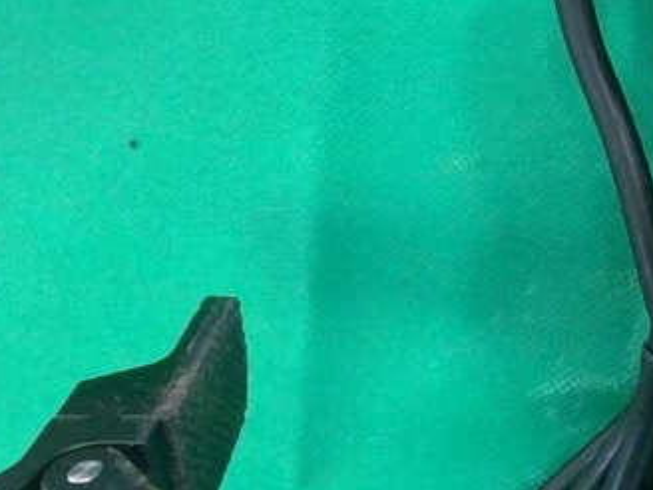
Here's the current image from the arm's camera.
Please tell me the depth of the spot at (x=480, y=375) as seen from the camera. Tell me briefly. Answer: The camera is 206 millimetres from the spot at (x=480, y=375).
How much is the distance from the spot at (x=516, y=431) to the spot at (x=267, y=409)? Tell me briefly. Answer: Roughly 63 millimetres.
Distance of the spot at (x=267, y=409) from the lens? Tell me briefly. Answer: Close to 223 millimetres.
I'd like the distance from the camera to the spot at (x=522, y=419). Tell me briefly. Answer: Roughly 208 millimetres from the viewpoint.
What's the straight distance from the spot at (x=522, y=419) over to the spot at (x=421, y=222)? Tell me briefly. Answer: Looks like 56 millimetres.
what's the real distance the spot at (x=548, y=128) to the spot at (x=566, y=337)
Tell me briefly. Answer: Estimated: 50 millimetres.
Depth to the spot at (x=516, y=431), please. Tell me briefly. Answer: It's 209 millimetres away.
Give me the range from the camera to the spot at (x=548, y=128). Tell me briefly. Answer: Roughly 185 millimetres from the viewpoint.
